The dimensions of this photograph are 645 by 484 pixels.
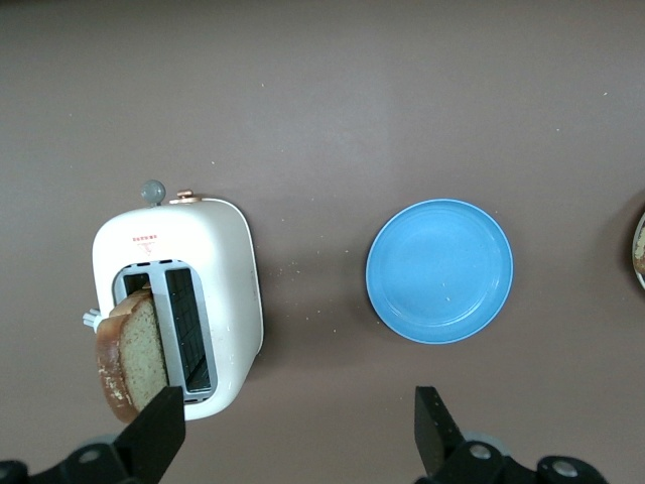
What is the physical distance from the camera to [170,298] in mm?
387

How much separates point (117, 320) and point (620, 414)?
696mm

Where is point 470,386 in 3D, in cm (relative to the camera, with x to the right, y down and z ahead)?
(21.3, 20.7, 57.3)

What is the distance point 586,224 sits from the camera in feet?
1.771

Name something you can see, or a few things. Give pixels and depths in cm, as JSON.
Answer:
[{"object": "white toaster", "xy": [227, 293], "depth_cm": 39.0}, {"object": "bread slice", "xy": [131, 354], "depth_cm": 33.9}]

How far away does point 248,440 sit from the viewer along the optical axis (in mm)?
583

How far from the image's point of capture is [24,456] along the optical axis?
1.917 ft

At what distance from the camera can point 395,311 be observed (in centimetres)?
54.4

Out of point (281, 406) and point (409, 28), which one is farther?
point (281, 406)

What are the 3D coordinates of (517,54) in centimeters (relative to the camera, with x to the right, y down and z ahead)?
(25.1, -25.0, 50.6)

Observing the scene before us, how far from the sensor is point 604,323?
0.561 meters

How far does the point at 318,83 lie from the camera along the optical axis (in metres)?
0.508

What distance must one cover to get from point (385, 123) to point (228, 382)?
1.215ft

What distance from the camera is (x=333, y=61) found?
0.504 meters

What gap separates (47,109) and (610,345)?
848 millimetres

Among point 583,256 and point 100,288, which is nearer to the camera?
point 100,288

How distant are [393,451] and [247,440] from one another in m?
0.221

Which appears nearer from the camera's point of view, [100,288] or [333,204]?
[100,288]
